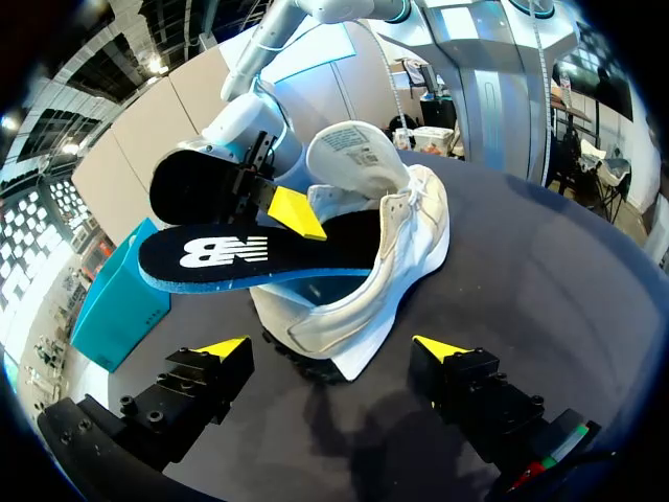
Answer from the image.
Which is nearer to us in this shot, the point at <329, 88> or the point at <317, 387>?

Should be the point at <317, 387>.

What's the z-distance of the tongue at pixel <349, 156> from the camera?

The depth is 7.1 in.

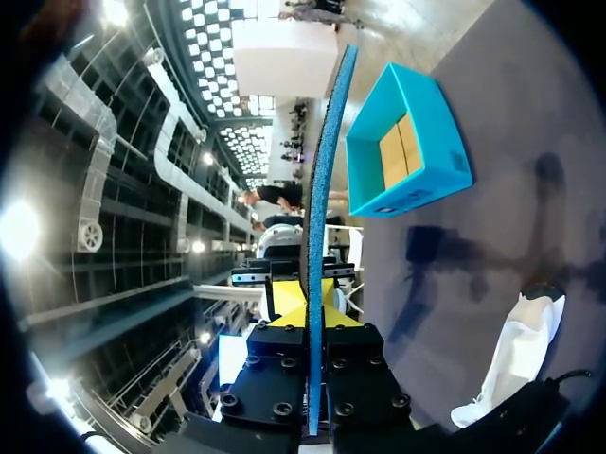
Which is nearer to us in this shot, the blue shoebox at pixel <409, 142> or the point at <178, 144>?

Should be the blue shoebox at pixel <409, 142>.

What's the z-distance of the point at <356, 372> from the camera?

The depth is 2.5 in.

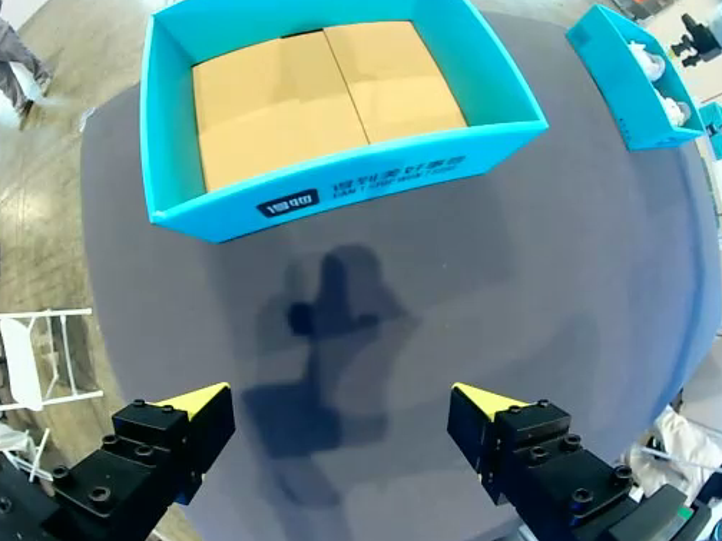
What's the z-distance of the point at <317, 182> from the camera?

The depth is 9.6 in.

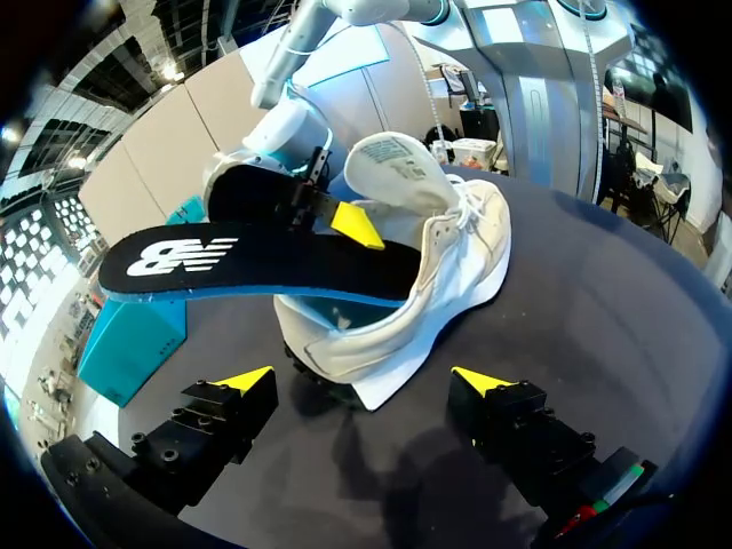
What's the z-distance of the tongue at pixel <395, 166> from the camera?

The depth is 7.1 in.

